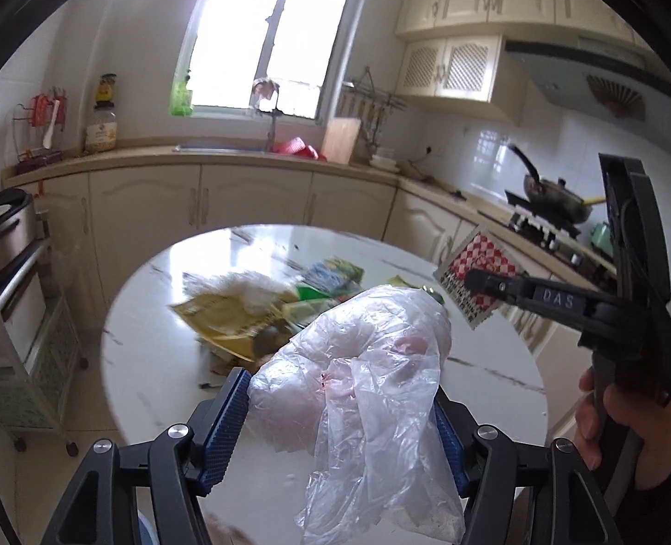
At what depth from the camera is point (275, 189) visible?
104.1cm

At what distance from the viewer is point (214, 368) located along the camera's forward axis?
0.823ft

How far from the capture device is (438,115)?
164.3cm

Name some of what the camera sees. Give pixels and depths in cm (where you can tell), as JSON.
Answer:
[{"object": "packet", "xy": [486, 251]}, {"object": "crumpled clear bag", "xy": [362, 384]}, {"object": "white crumpled mass", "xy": [247, 288]}, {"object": "yellow wrapper", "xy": [219, 316]}, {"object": "green carton", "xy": [334, 274]}, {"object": "round marble counter", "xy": [154, 370], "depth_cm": 22.7}]

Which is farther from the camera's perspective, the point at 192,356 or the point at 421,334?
the point at 192,356

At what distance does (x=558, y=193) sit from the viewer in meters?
0.777

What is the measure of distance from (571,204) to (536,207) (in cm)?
13.9

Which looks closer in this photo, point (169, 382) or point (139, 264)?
point (169, 382)

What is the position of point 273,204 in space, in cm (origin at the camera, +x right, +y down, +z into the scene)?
(-23.0, -25.5, 106.6)

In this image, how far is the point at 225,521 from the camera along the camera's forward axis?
13.2 centimetres

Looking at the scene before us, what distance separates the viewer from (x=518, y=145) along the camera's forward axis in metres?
1.210

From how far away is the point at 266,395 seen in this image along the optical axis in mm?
106

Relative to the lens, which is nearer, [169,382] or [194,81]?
[169,382]

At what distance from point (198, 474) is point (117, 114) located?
1551 millimetres

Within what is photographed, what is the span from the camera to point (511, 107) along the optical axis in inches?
44.24

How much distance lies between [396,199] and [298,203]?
0.444m

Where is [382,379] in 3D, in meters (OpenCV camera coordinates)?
(0.018, 0.040, 0.106)

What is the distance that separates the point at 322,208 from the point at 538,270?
0.830 m
